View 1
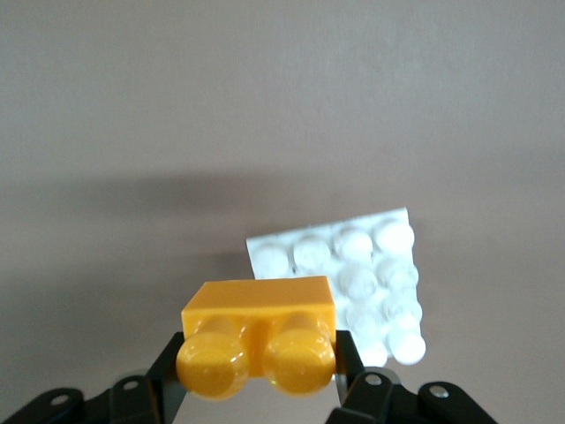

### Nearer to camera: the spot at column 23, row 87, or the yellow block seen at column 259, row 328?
yellow block seen at column 259, row 328

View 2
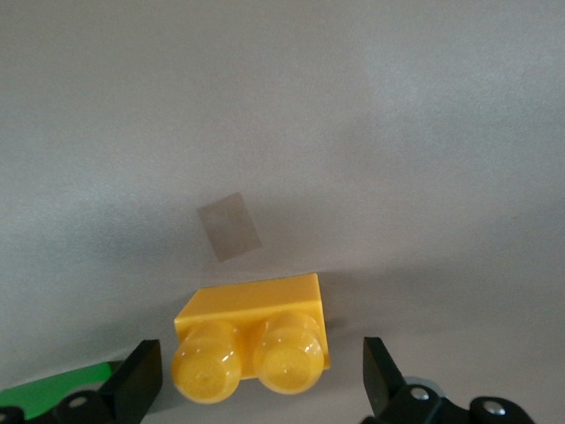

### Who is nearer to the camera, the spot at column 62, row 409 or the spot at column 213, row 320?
spot at column 62, row 409

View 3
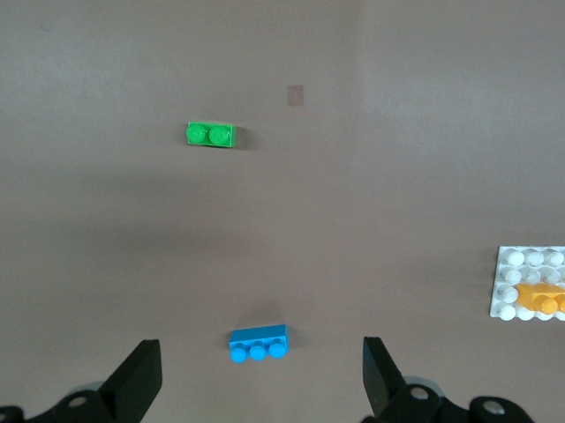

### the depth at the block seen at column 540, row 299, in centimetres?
55.2

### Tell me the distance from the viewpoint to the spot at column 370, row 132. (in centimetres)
52.1

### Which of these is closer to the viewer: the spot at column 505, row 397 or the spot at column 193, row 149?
spot at column 193, row 149

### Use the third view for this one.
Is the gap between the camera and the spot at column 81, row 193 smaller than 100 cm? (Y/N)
Y.

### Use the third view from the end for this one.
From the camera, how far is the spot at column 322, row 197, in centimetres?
26.5

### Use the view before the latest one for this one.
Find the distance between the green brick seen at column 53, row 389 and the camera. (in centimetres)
17.4

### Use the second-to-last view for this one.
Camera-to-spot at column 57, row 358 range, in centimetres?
18.4

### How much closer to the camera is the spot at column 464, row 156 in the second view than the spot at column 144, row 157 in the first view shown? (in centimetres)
8.4

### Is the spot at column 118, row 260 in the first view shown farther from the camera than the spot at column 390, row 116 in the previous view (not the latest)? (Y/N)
Y.

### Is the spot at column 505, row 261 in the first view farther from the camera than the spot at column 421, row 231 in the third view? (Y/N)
N.

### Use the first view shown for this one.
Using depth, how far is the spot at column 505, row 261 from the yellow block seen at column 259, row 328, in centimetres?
24.7

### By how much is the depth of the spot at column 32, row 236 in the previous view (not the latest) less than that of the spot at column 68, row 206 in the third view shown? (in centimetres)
37.4

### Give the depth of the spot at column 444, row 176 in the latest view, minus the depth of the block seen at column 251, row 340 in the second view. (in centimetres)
39.6

